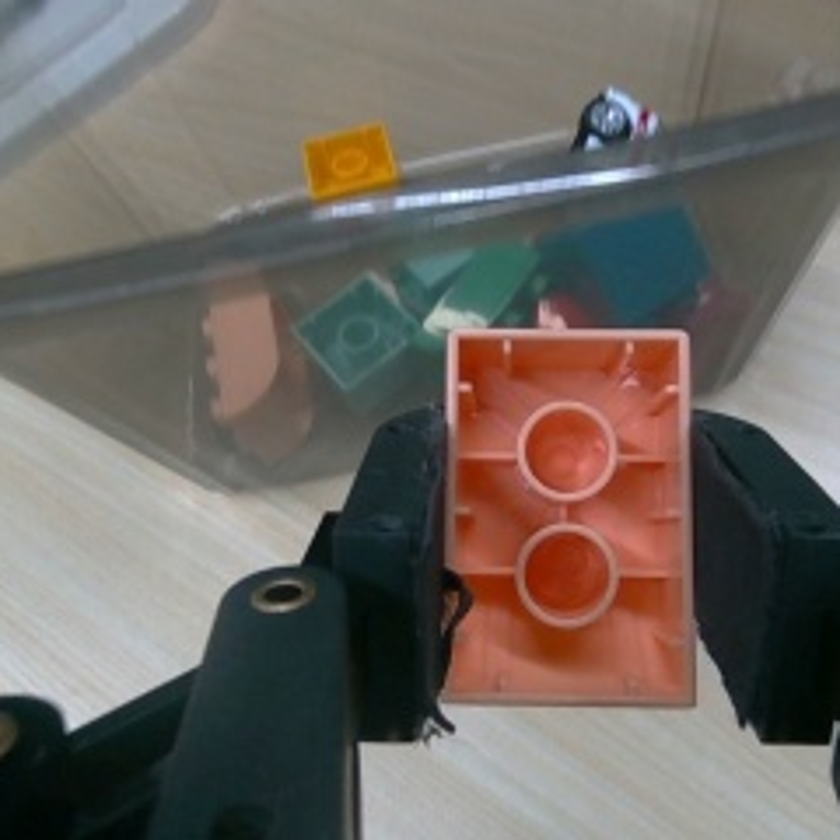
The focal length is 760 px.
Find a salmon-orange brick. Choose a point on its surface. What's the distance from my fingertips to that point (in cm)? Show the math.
Where the fingertips would meet: at (559, 464), depth ≈ 11.2 cm
Salmon-orange brick: at (565, 516), depth ≈ 9.9 cm
Ahead = object depth − fingertip depth = 9.9 − 11.2 = -1.3 cm
Right of the fingertips ≈ 0.0 cm
Down from the fingertips ≈ 0.6 cm
Straight-line distance = √(ahead² + right² + down²) = √((-1.3)² + 0.0² + 0.6²) = 1.4 cm
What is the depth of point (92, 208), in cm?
24.7
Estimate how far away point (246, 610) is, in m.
0.07
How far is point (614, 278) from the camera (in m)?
0.17
